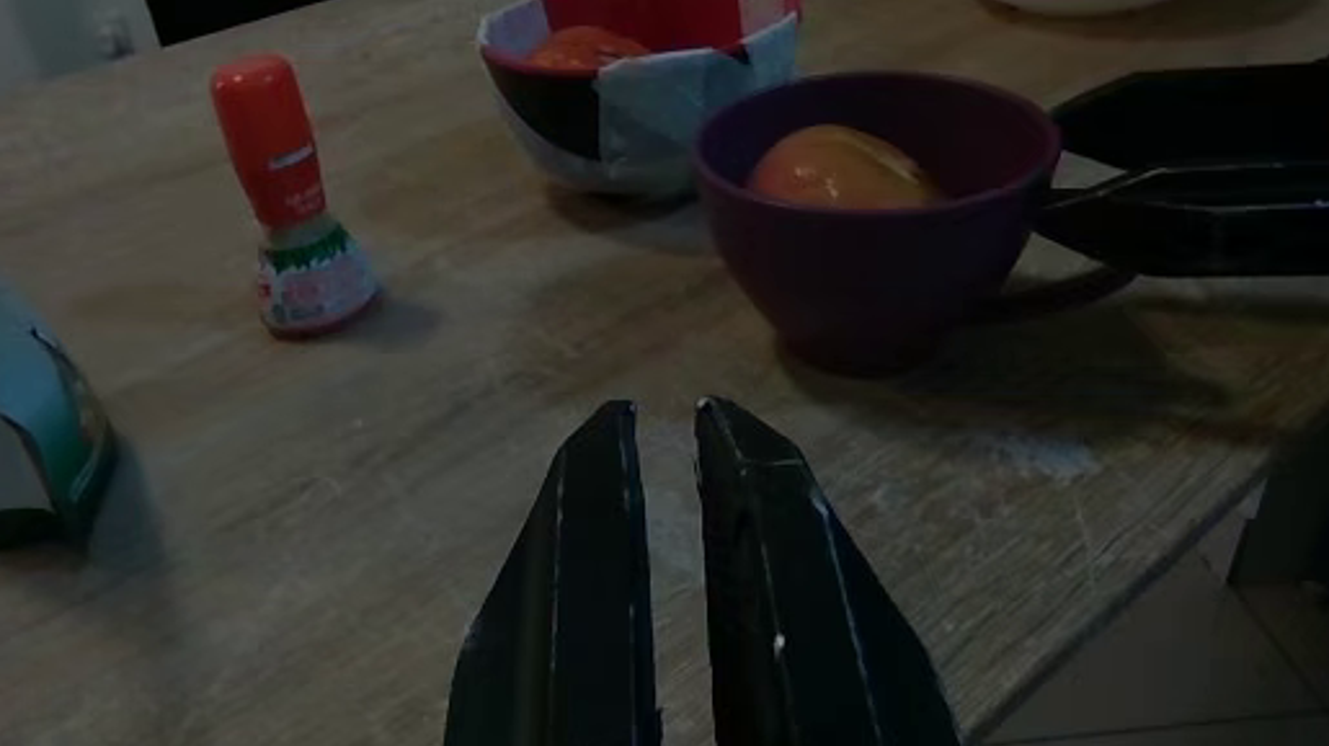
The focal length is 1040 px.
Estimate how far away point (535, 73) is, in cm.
37.1
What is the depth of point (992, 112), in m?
0.304
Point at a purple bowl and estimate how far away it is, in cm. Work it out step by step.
Position in the image: (860, 287)
Edge pixels: (710, 223), (1028, 223)
Apparent size = 1028 - 710 = 318 px
True size ≈ 8.2 cm
Distance = focal length · true size / apparent size = 1040 · 8.2 / 318 = 26.8 cm
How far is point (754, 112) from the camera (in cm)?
32.1
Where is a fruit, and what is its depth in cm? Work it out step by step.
Position in the image: (832, 169)
Edge pixels: (757, 166), (919, 166)
Apparent size = 919 - 757 = 162 px
True size ≈ 4.8 cm
Distance = focal length · true size / apparent size = 1040 · 4.8 / 162 = 30.8 cm
